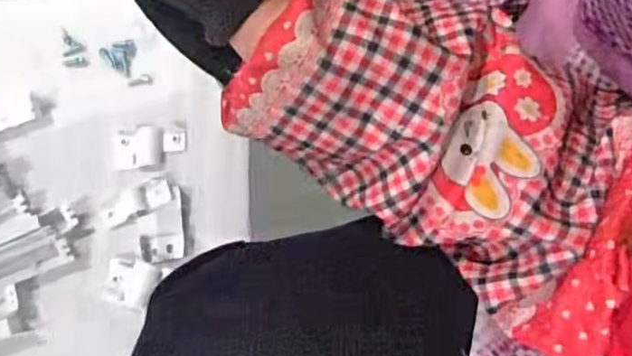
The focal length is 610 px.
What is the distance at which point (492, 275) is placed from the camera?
0.265 metres

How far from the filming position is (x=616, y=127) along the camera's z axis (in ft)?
0.854

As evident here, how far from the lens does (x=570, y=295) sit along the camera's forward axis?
24.3 centimetres

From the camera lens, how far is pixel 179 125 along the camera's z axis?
0.751 metres

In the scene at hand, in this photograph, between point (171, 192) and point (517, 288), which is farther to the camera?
point (171, 192)

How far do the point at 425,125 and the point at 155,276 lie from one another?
511 mm

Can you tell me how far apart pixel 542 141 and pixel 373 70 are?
78mm

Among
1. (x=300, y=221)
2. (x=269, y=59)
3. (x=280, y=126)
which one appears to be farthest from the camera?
(x=300, y=221)

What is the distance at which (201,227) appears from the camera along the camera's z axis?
0.706 metres

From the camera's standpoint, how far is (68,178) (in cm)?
72.8

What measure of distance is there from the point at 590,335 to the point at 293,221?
0.369 metres

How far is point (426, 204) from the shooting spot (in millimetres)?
273

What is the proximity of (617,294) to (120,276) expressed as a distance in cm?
57.7

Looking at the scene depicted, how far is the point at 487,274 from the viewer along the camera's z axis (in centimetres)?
26.8

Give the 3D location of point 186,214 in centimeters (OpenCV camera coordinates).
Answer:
(-15.7, 4.4, 73.1)

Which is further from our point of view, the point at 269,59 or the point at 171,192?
the point at 171,192

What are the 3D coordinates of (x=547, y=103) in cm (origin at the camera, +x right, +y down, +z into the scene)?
(9.6, -3.1, 25.5)

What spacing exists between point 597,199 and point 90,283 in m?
0.604

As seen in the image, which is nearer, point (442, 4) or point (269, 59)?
point (269, 59)

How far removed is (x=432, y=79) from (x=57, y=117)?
2.073 feet

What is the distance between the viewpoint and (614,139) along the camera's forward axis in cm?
26.0

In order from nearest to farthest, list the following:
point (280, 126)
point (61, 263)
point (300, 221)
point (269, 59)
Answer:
point (269, 59) < point (280, 126) < point (300, 221) < point (61, 263)

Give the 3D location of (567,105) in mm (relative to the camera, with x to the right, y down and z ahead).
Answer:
(107, -31, 262)
